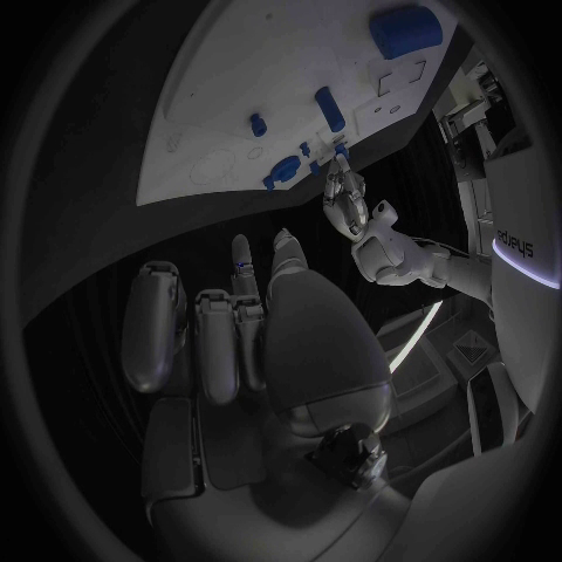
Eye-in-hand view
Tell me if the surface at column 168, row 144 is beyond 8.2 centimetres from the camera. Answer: Yes
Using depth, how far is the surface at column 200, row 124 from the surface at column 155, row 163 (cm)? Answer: ~6.6 centimetres
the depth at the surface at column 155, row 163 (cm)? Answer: ~11.8 centimetres
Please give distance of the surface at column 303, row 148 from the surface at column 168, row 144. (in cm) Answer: ~22.8 centimetres
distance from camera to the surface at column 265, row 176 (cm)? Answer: ~30.7 centimetres
